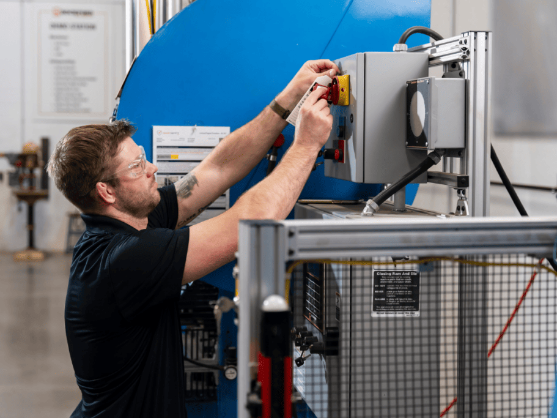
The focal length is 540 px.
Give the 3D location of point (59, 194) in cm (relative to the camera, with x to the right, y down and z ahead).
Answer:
(-312, -21, 765)

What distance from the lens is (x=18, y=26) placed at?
727cm

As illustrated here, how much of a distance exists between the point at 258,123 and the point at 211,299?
624 mm

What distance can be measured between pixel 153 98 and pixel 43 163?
615cm

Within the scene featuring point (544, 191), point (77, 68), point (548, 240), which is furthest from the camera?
point (77, 68)

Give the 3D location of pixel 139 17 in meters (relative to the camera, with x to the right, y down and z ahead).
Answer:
(-0.50, -0.68, 1.91)

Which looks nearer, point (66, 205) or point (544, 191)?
point (544, 191)

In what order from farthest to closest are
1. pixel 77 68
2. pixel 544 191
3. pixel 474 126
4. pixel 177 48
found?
pixel 77 68 → pixel 544 191 → pixel 177 48 → pixel 474 126

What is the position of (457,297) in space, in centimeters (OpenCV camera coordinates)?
(53, 26, 159)

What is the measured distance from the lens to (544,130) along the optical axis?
2.36m

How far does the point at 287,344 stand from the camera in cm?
76

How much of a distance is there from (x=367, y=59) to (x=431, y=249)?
72 centimetres

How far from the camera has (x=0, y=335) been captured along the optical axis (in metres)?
4.50

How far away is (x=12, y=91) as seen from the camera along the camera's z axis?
7.33 meters

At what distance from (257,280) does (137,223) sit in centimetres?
80

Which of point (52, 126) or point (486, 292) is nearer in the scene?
point (486, 292)

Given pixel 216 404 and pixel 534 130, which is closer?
pixel 216 404

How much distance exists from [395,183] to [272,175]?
31 cm

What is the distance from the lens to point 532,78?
2.40 metres

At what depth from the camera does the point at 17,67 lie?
732 cm

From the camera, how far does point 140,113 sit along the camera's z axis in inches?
68.4

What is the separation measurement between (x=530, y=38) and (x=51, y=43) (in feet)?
21.8

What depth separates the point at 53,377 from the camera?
3.81m
